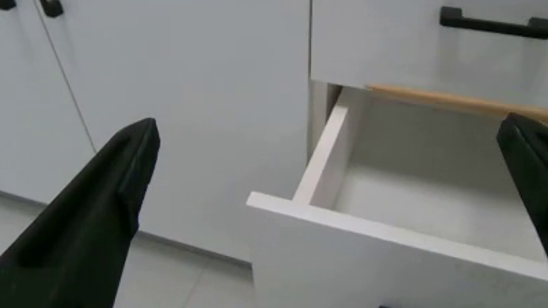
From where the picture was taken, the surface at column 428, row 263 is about 36.9 cm away.
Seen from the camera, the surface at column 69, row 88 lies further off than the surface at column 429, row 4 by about 25.3 cm.
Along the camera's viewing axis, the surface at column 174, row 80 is 60.7 cm out.
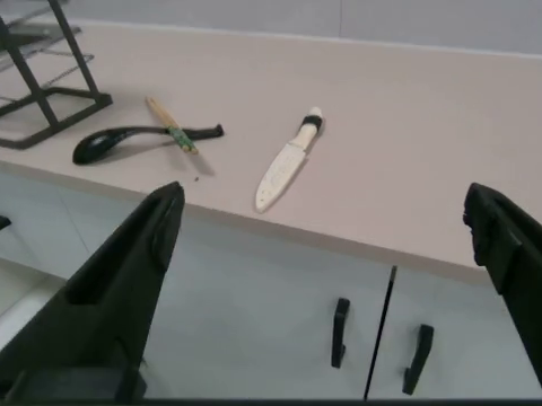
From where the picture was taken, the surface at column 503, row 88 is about 53.4 cm away.
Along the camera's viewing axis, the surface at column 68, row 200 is 43.7 cm out.
